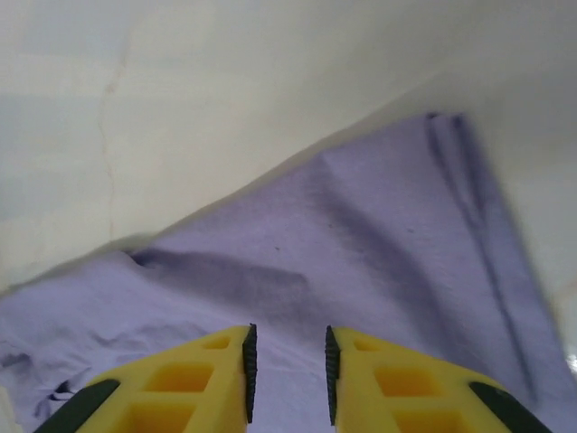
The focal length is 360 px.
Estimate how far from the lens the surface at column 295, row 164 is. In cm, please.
16.4 centimeters
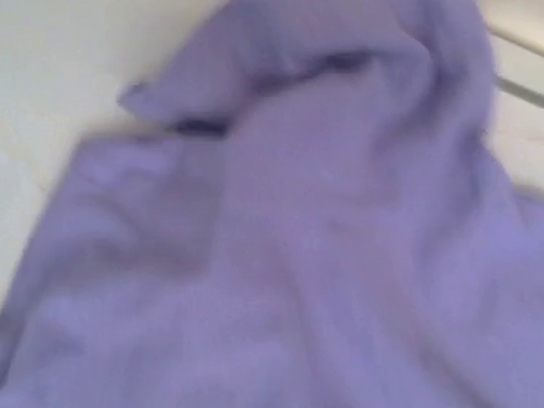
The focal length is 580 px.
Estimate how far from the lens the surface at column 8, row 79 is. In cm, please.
23.4 centimeters
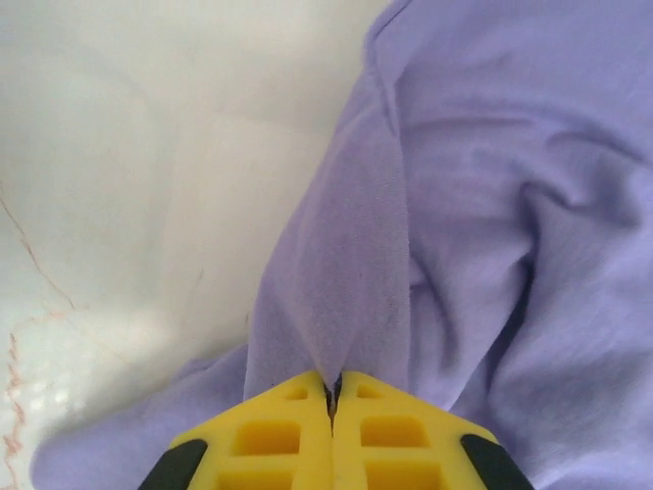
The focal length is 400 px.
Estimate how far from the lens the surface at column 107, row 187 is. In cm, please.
14.4 centimeters
